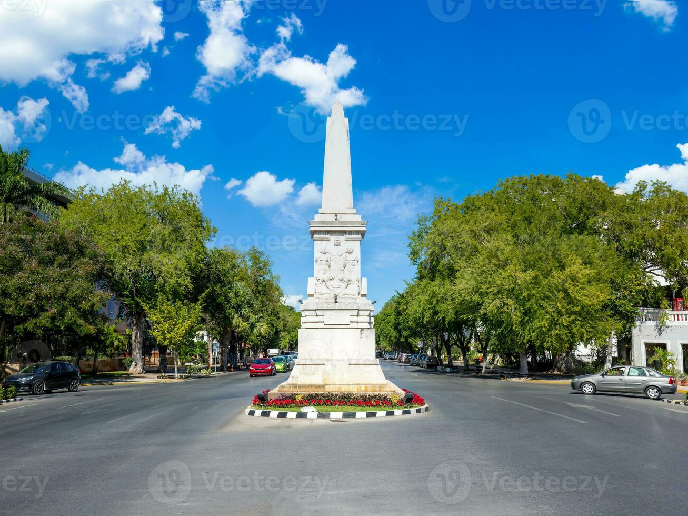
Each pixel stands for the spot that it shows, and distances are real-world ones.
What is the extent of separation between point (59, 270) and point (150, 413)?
52.9 ft

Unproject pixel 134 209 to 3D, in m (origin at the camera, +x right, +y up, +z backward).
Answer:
(-16.17, 3.72, -41.69)

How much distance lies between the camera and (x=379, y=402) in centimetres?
1616

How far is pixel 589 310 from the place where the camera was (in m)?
33.3

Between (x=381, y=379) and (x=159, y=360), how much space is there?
48.8 m

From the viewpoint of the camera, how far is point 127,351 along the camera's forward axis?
185 ft

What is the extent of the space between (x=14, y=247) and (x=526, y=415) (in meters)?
25.3

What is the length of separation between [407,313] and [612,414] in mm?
42251

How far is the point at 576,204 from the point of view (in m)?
41.2

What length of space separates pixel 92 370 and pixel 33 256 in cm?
2048

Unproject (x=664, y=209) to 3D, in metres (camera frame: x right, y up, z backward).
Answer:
(22.68, 3.41, -38.50)

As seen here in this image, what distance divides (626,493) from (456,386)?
2228 centimetres

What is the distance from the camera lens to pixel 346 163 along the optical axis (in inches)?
792

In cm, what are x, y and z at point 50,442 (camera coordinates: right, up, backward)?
(-605, -381, -1115)

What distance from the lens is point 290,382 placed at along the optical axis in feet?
59.5

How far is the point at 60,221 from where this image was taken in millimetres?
38018

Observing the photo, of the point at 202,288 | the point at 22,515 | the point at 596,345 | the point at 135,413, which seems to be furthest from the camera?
the point at 202,288

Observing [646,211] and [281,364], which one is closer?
[646,211]

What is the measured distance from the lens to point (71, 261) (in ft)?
105

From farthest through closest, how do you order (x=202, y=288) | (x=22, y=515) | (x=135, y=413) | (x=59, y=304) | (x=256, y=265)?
(x=256, y=265) > (x=202, y=288) > (x=59, y=304) > (x=135, y=413) > (x=22, y=515)

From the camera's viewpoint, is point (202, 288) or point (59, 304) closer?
point (59, 304)

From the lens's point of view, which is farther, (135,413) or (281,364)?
(281,364)

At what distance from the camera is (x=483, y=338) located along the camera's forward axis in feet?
148
